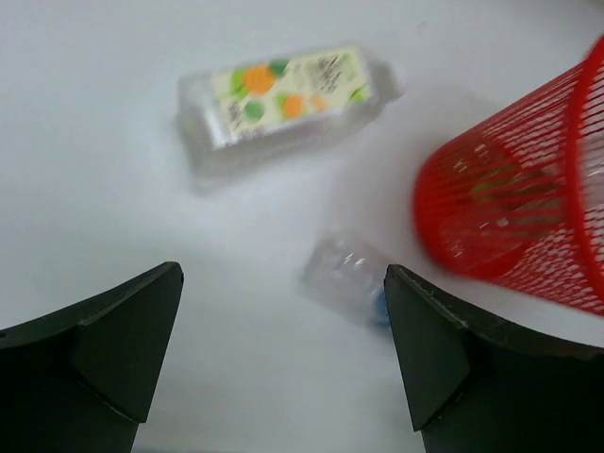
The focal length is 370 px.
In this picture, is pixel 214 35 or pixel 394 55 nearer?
pixel 214 35

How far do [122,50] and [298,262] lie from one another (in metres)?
0.27

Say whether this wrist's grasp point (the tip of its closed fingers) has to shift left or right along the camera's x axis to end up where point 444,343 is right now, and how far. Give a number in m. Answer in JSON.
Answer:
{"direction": "right", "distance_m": 0.041}

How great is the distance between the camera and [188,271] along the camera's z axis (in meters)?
0.36

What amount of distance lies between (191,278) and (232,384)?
11.3 cm

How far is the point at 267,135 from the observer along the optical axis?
309 millimetres

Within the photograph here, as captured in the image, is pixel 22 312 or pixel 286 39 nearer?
pixel 22 312

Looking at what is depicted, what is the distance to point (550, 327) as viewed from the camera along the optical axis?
0.51 metres

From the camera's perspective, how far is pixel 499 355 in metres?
0.07

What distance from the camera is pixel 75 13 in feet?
1.11

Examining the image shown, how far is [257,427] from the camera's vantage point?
0.37 m

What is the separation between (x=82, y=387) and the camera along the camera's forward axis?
0.08 meters

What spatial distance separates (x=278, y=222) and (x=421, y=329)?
291 millimetres

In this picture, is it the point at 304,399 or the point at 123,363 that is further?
the point at 304,399

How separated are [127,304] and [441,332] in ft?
0.28

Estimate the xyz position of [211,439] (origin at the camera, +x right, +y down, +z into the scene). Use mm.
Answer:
(-84, 204, 356)

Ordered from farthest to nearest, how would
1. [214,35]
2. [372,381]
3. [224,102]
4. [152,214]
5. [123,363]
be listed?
[372,381]
[214,35]
[152,214]
[224,102]
[123,363]

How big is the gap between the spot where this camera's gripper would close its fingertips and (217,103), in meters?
0.20

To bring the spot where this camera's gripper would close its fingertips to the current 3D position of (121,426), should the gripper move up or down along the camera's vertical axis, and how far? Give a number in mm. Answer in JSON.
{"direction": "down", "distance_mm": 37}

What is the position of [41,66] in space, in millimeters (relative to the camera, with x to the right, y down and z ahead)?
(-231, -148, 327)

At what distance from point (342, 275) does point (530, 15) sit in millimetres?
482

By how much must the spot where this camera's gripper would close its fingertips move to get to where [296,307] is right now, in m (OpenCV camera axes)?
(0.004, 0.064, 0.241)

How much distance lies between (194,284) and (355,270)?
174 millimetres

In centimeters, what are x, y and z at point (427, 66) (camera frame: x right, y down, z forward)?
(16.2, -20.6, 46.0)

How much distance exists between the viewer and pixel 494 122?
1.159ft

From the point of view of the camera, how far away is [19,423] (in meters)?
0.07

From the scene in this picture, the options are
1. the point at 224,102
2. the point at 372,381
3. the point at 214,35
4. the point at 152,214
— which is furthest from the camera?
the point at 372,381
